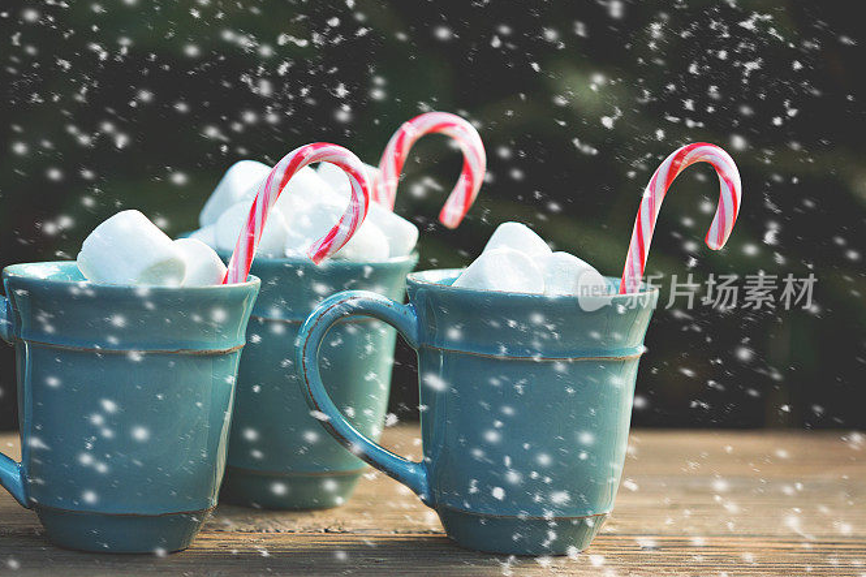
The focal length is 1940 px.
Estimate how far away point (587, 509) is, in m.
0.704
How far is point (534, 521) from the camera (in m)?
0.700
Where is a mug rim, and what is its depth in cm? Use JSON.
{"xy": [85, 283], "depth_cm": 67.7}
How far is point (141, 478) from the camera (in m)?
0.690
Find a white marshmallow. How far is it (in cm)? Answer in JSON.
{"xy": [130, 253], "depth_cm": 69.5}
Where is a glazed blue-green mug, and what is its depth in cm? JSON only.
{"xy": [100, 400], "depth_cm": 68.4}
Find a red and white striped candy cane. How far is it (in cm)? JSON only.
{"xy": [656, 201], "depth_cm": 72.1}
